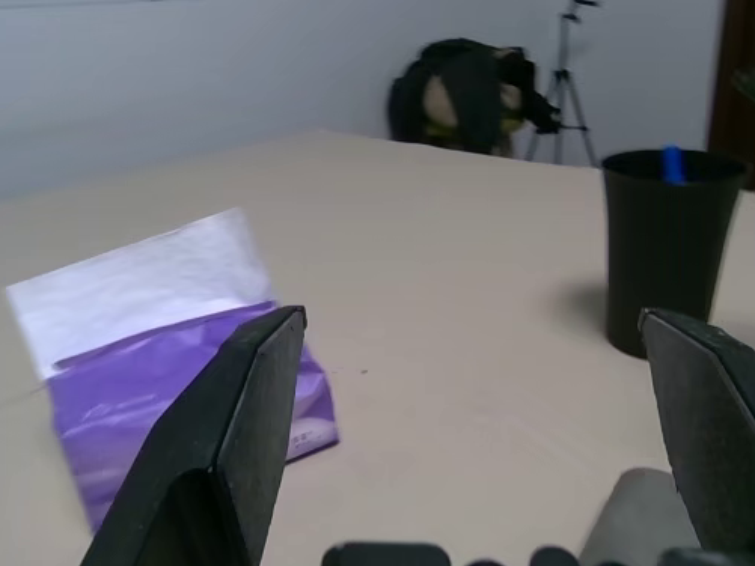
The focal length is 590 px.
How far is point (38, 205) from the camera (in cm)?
80.9
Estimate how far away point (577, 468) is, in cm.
28.5
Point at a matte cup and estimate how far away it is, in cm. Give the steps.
Pixel: (668, 250)
Opposite edges: (607, 253), (723, 250)
Apparent span = sqrt((723 - 607)**2 + (253 - 250)**2) = 116 px
True span ~ 6.7 cm
Distance = focal length * true span / apparent span = 590 * 6.7 / 116 = 34.1 cm
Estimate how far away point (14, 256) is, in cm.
61.9
